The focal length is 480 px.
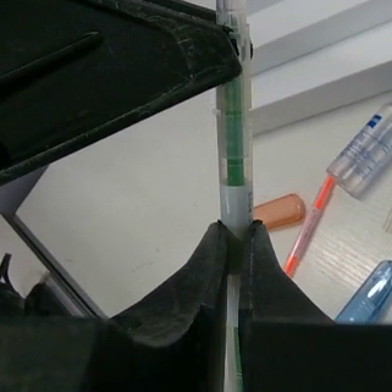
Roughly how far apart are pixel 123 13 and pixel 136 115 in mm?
25

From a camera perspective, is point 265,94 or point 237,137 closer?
point 237,137

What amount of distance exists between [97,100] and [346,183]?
324mm

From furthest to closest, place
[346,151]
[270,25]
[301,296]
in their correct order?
[270,25]
[346,151]
[301,296]

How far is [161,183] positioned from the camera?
56.7 centimetres

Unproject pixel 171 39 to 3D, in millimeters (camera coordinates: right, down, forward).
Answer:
(-6, -39, 120)

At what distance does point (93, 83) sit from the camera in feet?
0.417

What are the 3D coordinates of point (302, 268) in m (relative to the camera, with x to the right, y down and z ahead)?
(0.095, 0.064, 0.421)

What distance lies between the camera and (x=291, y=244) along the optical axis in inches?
17.15

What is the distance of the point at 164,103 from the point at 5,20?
45 mm

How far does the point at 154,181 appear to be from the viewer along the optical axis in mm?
576

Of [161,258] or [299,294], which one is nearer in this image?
[299,294]

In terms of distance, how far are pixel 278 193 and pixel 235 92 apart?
0.347m

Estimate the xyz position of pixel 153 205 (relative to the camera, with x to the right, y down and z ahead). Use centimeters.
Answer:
(-4.8, 1.1, 56.1)

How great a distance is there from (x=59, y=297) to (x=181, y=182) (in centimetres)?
19.4

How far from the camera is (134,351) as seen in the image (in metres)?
0.043

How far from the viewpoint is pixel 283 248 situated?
0.439 metres

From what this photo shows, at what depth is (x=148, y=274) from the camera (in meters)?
0.524

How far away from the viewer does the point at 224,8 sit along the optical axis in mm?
126

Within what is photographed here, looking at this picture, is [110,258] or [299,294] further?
[110,258]

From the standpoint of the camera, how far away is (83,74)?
0.416 feet

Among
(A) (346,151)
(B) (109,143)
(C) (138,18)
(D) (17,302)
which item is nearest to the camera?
(C) (138,18)

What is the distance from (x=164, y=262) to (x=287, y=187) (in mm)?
155
